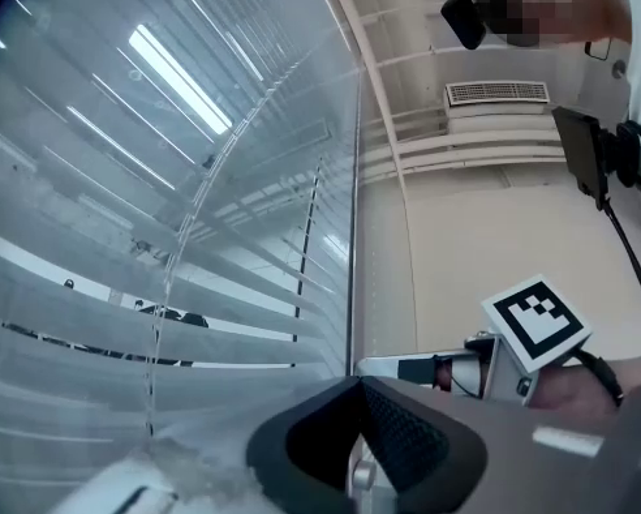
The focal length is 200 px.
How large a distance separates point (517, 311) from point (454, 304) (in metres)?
1.423

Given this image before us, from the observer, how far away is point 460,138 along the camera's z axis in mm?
1214

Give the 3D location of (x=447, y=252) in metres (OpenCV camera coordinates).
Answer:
(1.019, -0.052, 1.382)

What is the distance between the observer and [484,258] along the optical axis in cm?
122.3

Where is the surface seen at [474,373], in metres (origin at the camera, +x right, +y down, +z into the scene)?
(0.100, 0.078, 0.092)

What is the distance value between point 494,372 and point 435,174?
2.239 m

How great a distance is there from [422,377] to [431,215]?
179.3 centimetres

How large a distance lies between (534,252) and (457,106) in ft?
4.507

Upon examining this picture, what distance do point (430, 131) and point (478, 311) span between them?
1.727 m

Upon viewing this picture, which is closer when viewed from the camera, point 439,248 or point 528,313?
point 528,313

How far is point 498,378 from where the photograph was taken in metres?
0.076

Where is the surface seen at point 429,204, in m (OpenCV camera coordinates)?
(1.004, -0.518, 1.645)

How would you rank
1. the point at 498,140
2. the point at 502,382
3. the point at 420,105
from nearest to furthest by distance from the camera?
the point at 502,382 < the point at 498,140 < the point at 420,105

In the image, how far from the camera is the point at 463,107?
3.738 ft

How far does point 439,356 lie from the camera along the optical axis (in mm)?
112

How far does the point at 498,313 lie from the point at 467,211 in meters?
1.845

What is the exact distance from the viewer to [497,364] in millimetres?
80

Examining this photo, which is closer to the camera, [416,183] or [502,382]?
[502,382]

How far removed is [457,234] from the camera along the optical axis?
1403mm

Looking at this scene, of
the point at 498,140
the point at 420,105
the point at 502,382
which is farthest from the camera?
the point at 420,105

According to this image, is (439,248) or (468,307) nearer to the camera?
(468,307)

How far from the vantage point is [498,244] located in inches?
47.55

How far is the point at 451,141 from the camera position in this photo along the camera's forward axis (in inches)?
48.86
